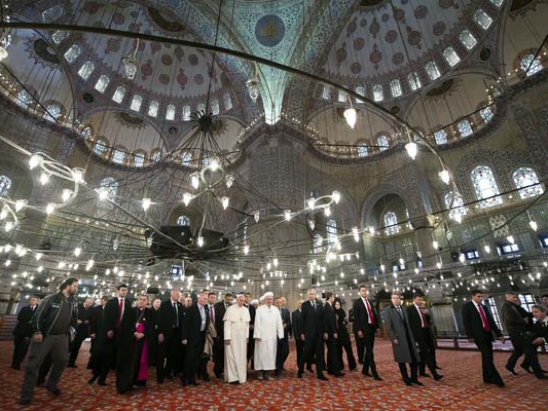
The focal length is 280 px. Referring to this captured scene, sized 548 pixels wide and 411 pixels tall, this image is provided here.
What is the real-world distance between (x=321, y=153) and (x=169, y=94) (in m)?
11.3

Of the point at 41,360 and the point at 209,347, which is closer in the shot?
the point at 41,360

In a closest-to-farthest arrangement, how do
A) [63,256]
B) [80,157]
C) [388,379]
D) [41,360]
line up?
[41,360] < [388,379] < [63,256] < [80,157]

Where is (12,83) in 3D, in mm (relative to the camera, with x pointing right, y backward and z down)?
(-12979, -13793, -6050)

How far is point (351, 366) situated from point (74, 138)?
17.4 m

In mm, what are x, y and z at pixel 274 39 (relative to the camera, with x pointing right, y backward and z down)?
(-6, -15080, -8997)

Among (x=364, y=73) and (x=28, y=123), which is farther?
(x=364, y=73)

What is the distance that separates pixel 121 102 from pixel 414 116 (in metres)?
18.7

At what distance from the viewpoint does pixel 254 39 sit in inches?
593

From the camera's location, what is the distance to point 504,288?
13548mm

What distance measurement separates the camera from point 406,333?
4360mm

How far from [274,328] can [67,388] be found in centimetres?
298

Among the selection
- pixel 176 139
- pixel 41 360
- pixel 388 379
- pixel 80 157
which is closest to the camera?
pixel 41 360

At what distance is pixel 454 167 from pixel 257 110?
1197cm

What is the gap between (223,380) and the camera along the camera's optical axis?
14.7 feet

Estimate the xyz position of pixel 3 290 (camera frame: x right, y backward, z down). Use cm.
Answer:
(-1174, -1204, 368)

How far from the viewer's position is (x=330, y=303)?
17.7 ft

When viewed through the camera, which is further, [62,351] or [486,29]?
[486,29]

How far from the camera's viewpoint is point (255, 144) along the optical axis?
14436 millimetres

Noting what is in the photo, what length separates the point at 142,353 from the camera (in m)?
3.80

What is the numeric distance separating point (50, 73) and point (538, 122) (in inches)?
953

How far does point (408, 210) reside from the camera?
50.5 ft

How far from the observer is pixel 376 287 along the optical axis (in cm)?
1515
